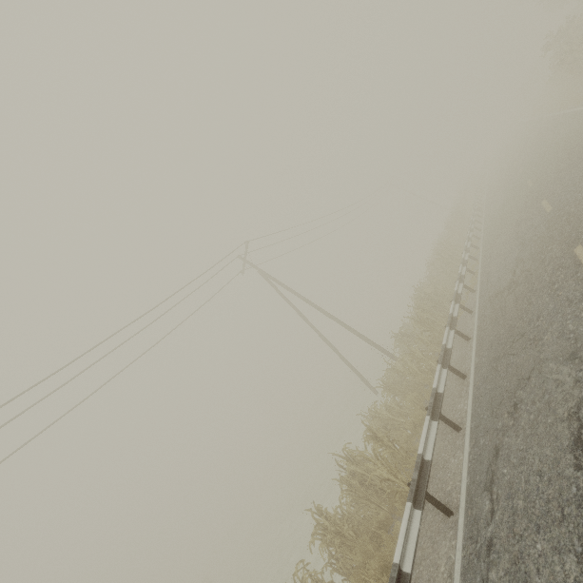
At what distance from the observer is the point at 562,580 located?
10.1 feet

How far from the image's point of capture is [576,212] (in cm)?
817

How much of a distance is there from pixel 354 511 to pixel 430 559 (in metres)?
3.83

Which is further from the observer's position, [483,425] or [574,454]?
[483,425]

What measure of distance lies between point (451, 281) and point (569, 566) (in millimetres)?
15956

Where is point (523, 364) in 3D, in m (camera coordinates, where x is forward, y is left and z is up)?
(6.10, -4.67, -1.48)

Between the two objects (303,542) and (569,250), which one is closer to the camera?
(569,250)

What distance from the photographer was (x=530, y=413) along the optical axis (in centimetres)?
506

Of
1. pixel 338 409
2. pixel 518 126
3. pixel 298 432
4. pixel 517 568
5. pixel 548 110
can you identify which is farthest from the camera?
pixel 298 432

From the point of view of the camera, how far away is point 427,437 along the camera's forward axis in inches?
256

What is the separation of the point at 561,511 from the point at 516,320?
505 centimetres

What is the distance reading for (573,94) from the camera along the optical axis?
2129 centimetres

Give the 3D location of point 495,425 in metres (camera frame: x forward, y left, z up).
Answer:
(5.75, -3.89, -2.55)

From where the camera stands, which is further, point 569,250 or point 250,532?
point 250,532

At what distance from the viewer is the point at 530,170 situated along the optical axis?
1708cm

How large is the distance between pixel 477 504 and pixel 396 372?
7.47m

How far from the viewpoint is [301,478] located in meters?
29.7

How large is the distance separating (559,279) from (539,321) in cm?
121

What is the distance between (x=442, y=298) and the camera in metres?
15.6

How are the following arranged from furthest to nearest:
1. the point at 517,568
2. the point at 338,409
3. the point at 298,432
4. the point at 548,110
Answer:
the point at 298,432
the point at 338,409
the point at 548,110
the point at 517,568
